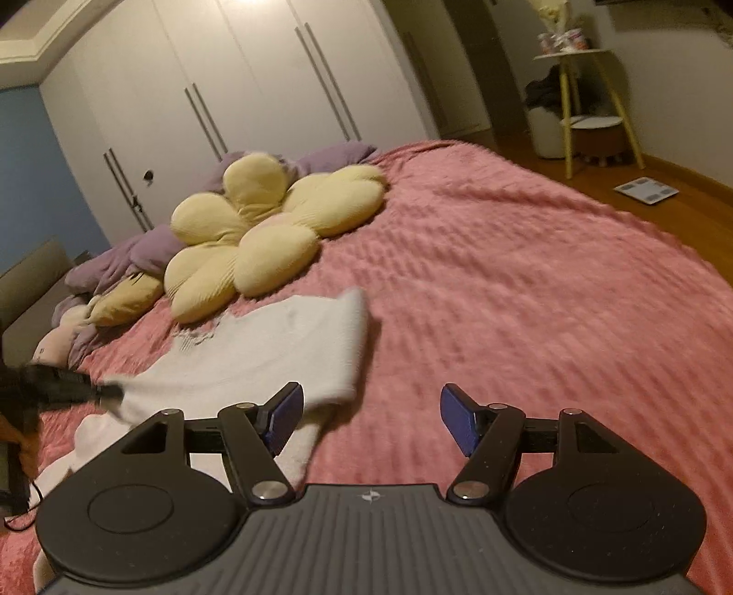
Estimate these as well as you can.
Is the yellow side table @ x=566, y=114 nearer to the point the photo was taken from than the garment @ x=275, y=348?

No.

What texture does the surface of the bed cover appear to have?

The bed cover has a wrinkled, rippled texture.

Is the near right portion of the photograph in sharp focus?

No, the surface in the near right portion appears soft and somewhat blurred.

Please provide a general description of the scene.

The photograph shows a bedroom in which a bed with a pink cover holds a white garment, yellow cushions and purple bedding. Tall white wardrobes stand behind the bed, and a small side table is visible in the background at the right. Black gripper fingers appear along the bottom of the view, and part of another dark device is visible at the left edge.

